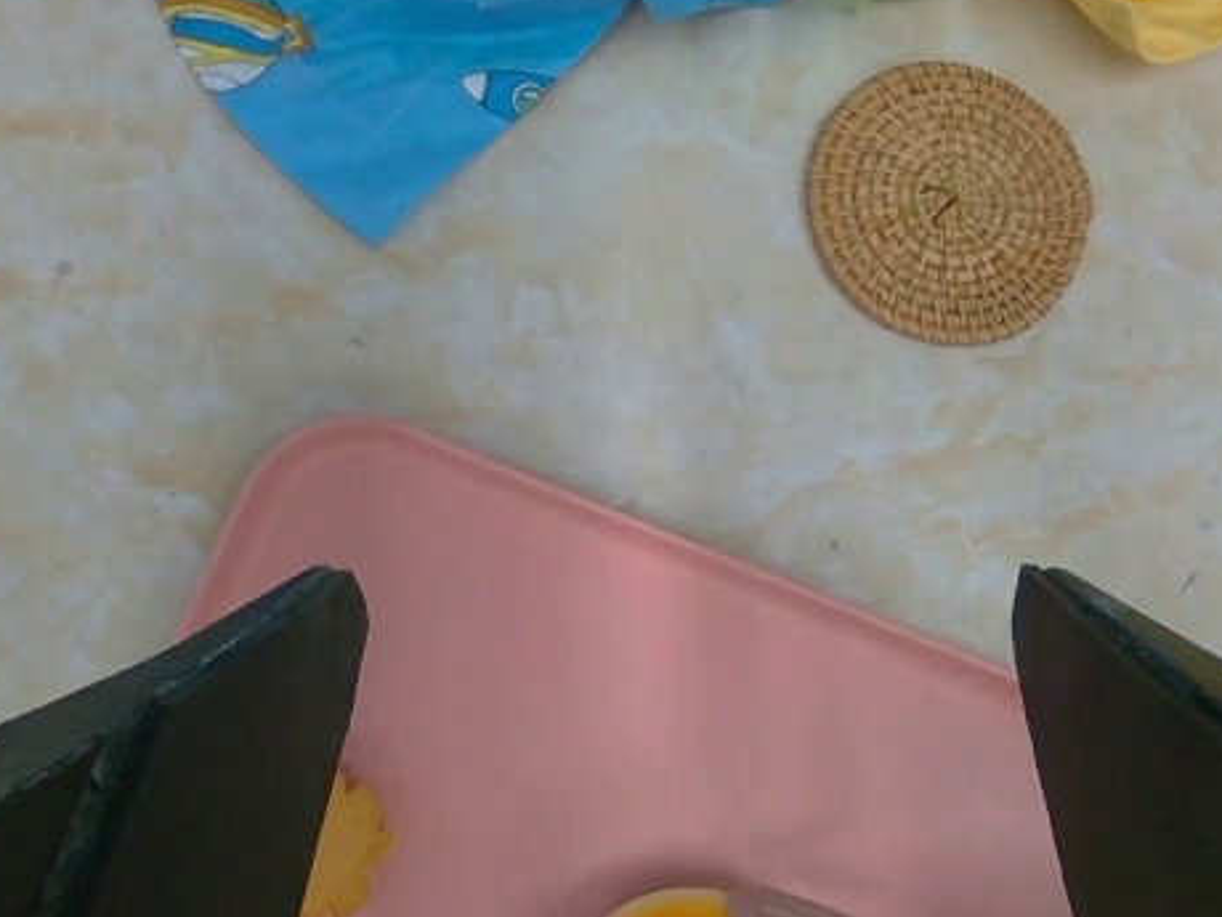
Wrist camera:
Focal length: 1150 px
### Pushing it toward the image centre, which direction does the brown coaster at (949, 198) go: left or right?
Left.

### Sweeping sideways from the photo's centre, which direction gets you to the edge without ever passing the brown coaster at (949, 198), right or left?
Left.

